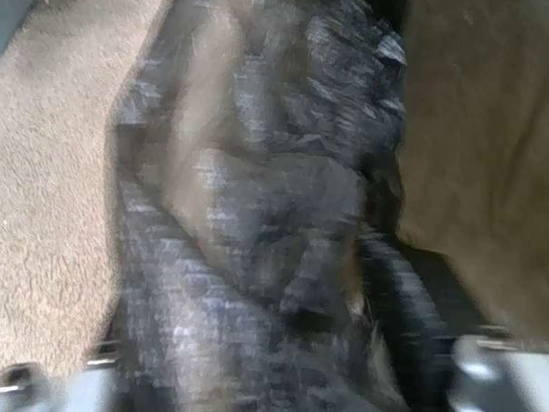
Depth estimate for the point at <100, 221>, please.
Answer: ~37.3 cm
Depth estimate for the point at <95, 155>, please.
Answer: ~40.0 cm
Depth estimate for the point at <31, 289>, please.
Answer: ~34.6 cm
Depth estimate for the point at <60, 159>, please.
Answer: ~39.5 cm
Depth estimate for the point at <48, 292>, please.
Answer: ~34.6 cm
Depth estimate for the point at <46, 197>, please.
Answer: ~38.0 cm
